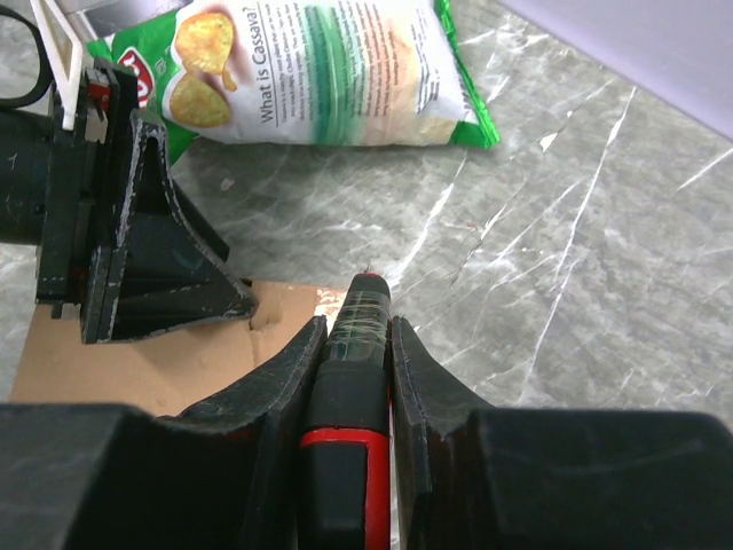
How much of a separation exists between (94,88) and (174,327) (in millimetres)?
111

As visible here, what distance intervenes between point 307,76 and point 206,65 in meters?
0.057

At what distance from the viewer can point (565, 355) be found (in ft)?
1.033

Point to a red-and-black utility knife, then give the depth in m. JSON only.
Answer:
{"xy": [357, 345], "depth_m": 0.125}

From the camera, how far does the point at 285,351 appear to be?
11.2 cm

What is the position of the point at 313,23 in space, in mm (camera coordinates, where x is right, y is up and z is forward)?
(-37, 149, 269)

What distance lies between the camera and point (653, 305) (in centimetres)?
32.6

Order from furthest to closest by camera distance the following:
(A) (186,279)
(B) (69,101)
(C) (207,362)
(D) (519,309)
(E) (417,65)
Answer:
(D) (519,309) > (E) (417,65) > (C) (207,362) > (A) (186,279) > (B) (69,101)

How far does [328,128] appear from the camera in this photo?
0.978 ft

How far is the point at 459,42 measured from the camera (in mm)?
379

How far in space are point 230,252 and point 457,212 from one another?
17.1 centimetres

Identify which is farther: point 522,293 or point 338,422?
point 522,293

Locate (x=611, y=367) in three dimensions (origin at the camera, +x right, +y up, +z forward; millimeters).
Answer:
(165, -67, 314)

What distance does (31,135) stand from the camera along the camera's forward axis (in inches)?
6.89

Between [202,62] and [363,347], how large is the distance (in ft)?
0.688

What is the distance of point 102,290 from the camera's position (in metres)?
0.185

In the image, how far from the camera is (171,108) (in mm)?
251

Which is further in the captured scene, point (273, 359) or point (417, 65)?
point (417, 65)
